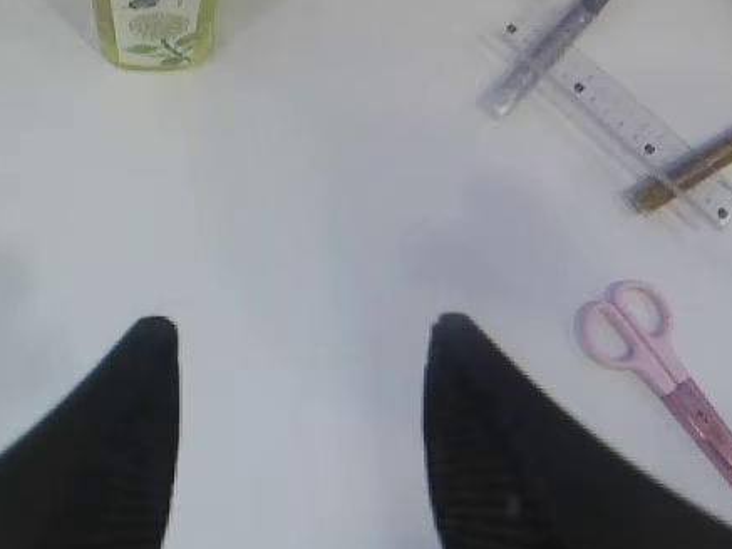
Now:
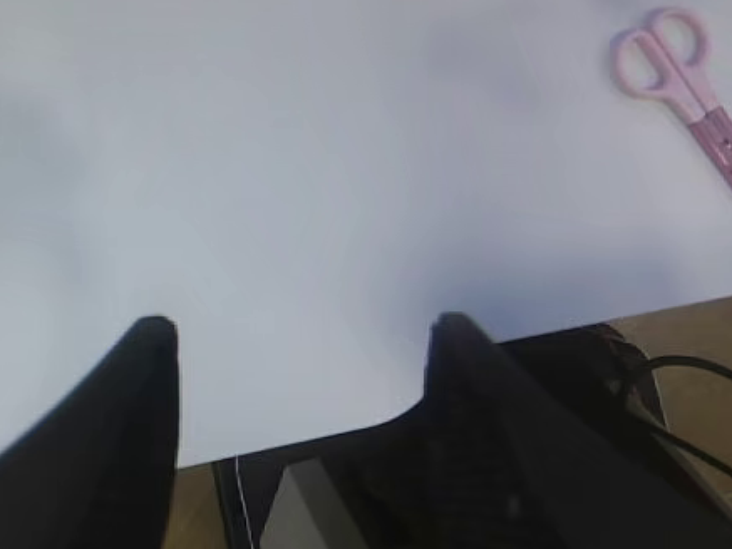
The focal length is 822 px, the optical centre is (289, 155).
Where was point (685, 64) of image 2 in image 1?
[651, 335]
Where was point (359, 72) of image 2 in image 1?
[339, 338]
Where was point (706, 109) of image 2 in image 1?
[676, 381]
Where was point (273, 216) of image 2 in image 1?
[253, 490]
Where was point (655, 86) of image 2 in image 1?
[625, 357]
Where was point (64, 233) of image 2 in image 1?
hidden
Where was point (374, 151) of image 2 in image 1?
[355, 419]
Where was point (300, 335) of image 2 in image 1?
out of view
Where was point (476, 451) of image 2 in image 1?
on the gripper
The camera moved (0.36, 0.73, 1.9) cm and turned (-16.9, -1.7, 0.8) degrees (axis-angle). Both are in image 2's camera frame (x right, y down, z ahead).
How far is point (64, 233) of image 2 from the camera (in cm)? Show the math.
Match in image 1: hidden, so can't triangulate
Depth ≈ 36.2 cm
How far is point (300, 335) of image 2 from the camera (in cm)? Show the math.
Match in image 1: out of view, so can't triangulate
Depth ≈ 37.1 cm
